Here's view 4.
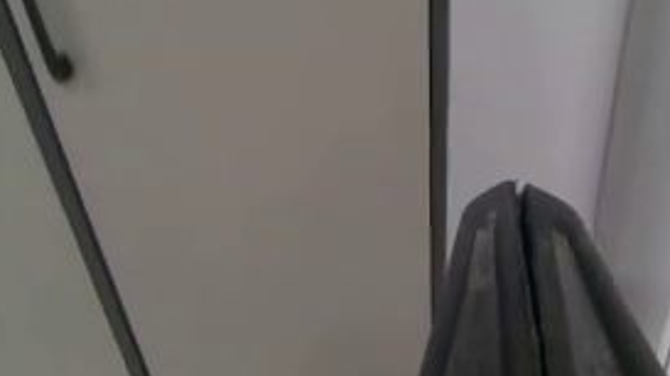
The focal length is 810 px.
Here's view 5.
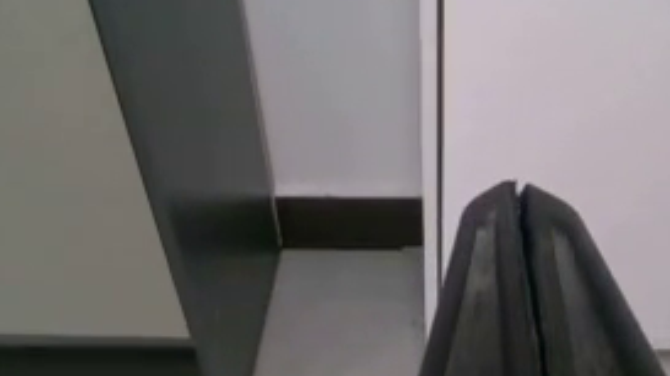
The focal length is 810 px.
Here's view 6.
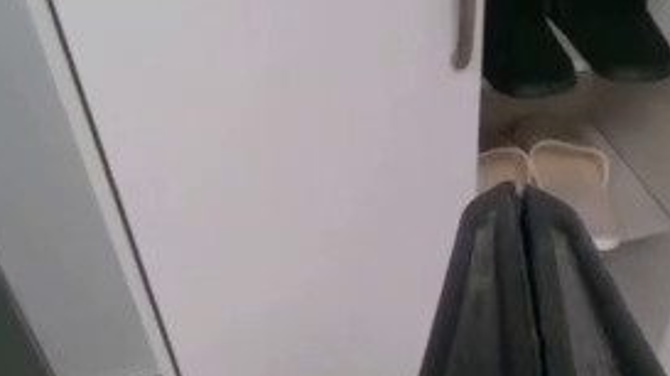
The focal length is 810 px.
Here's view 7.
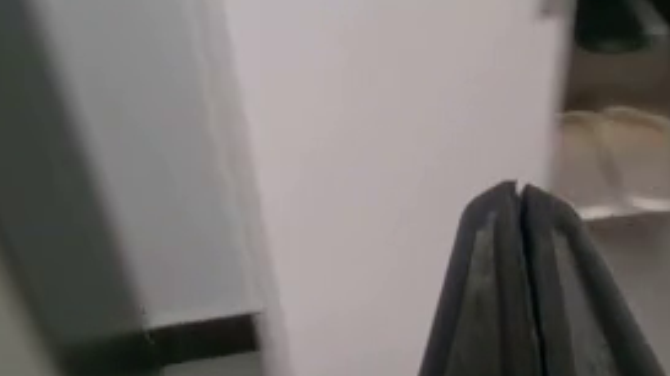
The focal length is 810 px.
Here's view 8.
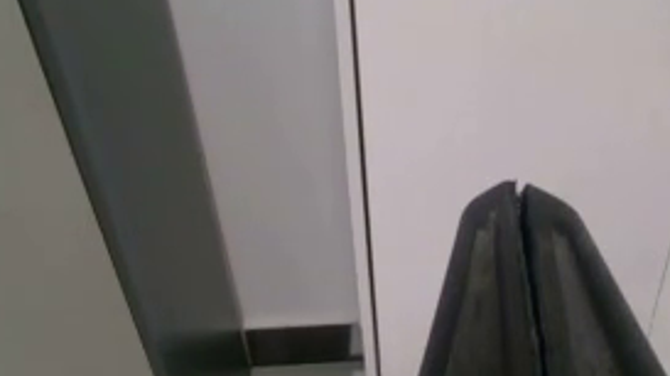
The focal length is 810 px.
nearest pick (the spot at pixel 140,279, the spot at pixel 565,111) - the spot at pixel 565,111
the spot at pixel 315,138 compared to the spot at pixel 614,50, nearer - the spot at pixel 614,50
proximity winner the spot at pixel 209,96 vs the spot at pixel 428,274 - the spot at pixel 428,274
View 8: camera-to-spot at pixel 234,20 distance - 91.2 cm
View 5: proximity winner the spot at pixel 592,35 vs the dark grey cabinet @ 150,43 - the spot at pixel 592,35
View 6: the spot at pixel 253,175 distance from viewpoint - 61.0 cm
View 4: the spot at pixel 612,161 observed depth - 87.3 cm
